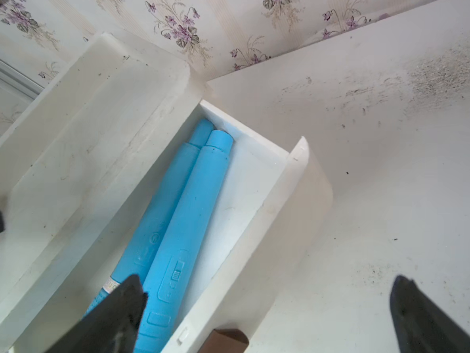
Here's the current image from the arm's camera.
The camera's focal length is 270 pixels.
distance left right from fingers to the drawer seen at (71, 173)? Reply in plain English.

Taken left-right from the claw, the drawer seen at (71, 173) is located 19.6cm to the left.

Report the distance the drawer seen at (71, 173) lies ahead of the fingertips along the gripper's heading. Reply in plain English.

The along-axis distance from the fingertips to the drawer seen at (71, 173) works out to 16.3cm.

